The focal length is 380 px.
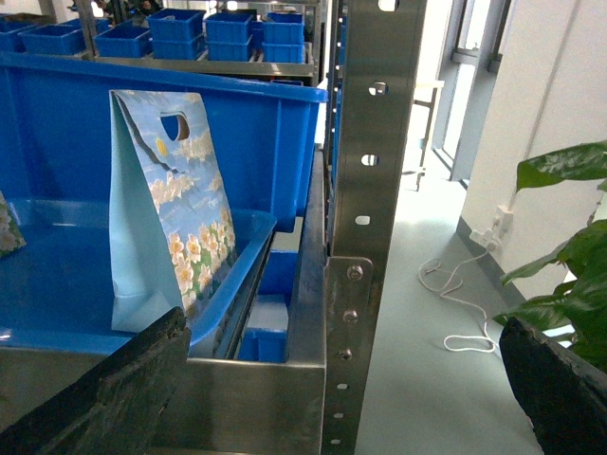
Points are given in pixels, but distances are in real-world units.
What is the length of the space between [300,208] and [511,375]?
376mm

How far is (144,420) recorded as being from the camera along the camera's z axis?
0.079 m

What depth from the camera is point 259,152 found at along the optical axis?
409 millimetres

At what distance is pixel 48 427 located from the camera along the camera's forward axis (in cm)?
6.2

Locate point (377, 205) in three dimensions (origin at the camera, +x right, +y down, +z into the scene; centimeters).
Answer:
(4.7, -2.2, 27.8)

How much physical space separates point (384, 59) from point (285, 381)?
0.196 m

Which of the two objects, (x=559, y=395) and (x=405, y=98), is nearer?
(x=559, y=395)

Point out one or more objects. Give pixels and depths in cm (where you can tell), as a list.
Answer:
- upright steel post [375,190]: 27.3 cm
- white cable [468,345]
- plant [569,238]

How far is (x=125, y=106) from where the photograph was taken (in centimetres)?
19.4

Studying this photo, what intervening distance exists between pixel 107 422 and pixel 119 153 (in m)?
0.167

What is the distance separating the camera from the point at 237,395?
20.0 cm

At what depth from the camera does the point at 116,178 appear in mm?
205

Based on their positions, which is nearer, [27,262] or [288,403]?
[288,403]

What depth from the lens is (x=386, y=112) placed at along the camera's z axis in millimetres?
247

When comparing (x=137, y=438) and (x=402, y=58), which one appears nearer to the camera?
(x=137, y=438)

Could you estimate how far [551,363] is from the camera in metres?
0.079

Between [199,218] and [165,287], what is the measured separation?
0.061m

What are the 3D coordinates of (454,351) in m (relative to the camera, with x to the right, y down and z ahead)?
(0.476, 0.387, 1.269)
